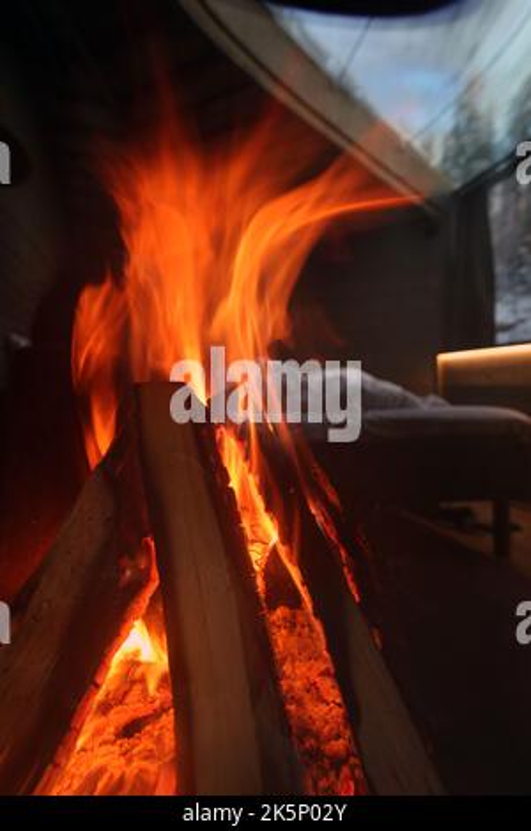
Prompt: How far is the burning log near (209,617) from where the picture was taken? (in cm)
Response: 35.7 cm

